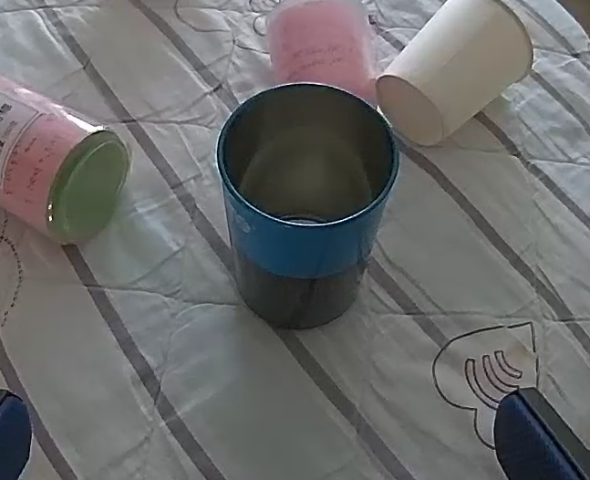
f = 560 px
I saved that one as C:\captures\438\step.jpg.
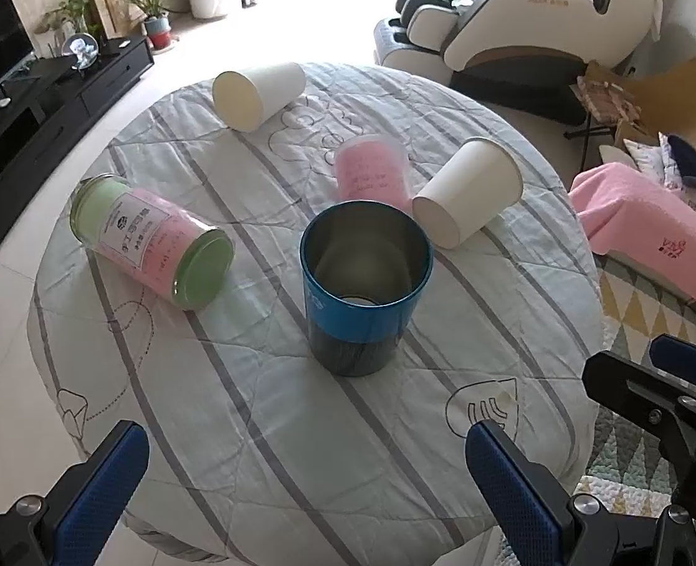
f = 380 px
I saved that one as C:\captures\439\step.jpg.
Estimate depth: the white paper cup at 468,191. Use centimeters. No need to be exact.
29

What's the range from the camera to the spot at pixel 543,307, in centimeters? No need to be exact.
30

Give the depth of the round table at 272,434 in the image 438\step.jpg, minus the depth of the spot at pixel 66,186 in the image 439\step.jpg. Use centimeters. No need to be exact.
-98

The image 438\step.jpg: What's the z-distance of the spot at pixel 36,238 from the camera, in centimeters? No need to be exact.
29

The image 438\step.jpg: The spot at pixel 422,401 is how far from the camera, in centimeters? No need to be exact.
26

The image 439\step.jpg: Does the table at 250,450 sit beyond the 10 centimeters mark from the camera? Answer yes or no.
Yes

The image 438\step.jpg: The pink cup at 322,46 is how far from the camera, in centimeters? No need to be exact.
30

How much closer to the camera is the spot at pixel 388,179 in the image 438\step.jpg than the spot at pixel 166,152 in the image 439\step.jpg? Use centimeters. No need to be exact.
16

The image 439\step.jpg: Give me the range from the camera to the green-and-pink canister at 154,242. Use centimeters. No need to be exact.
23

